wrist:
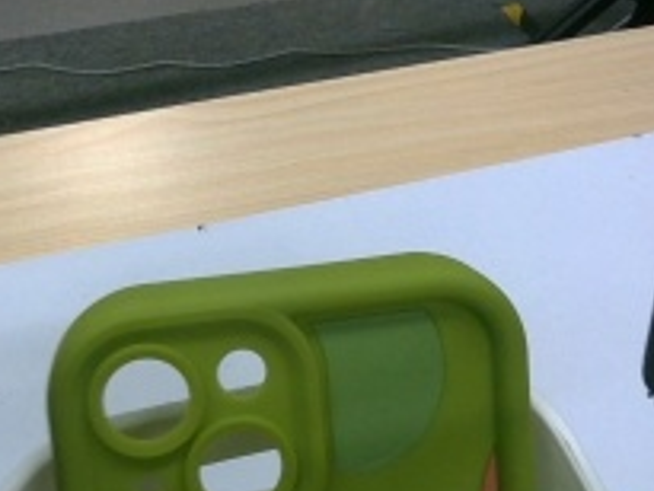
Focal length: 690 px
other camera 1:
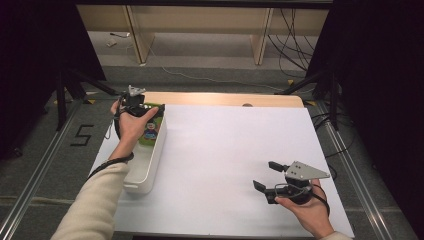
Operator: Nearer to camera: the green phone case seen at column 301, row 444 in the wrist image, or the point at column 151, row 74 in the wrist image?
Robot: green phone case seen at column 301, row 444 in the wrist image
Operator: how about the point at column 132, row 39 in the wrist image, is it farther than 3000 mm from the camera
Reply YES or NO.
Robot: NO
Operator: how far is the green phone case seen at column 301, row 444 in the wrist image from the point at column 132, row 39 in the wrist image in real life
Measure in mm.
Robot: 1487
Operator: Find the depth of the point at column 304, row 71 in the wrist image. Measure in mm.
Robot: 1423
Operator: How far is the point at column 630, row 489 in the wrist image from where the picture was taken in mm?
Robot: 221
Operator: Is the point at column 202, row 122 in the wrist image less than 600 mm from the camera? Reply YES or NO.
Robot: YES
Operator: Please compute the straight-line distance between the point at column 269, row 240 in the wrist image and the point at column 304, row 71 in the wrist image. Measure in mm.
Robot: 1209
